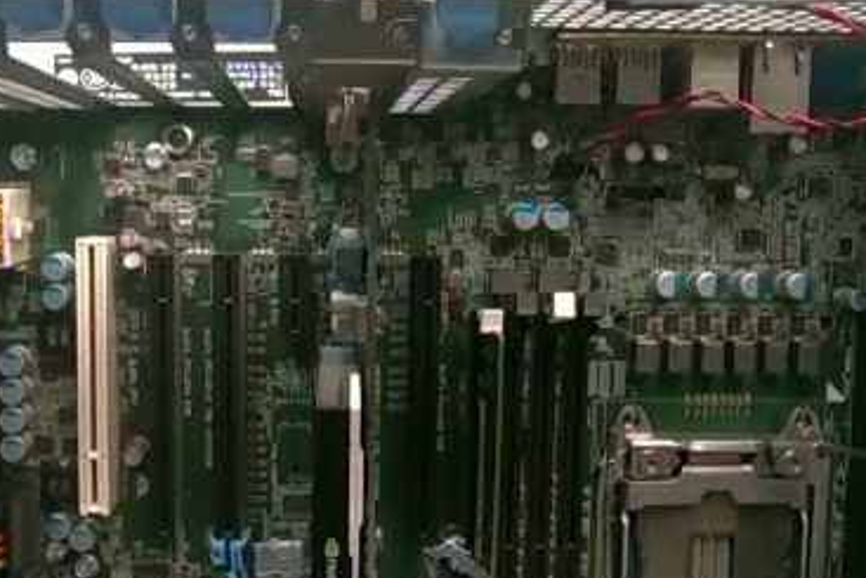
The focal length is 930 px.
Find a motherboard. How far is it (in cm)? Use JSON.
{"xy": [340, 357], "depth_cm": 23.4}
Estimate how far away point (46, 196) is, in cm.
29.1
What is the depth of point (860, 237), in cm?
29.4
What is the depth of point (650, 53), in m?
0.272
